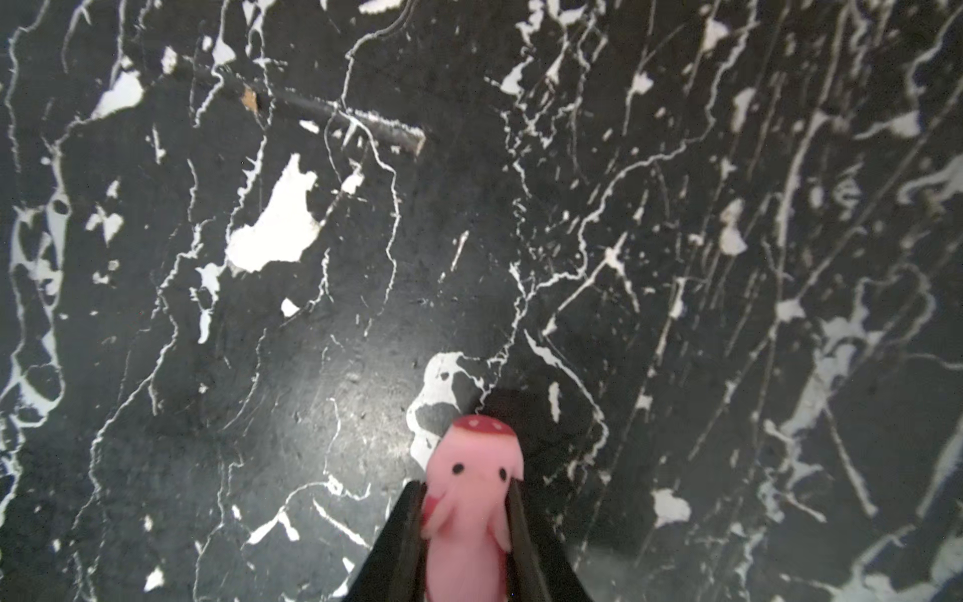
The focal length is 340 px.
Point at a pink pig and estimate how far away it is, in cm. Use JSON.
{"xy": [476, 458], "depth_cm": 8.0}
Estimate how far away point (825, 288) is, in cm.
9.4
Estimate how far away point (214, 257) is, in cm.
11.5
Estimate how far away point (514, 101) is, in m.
0.10
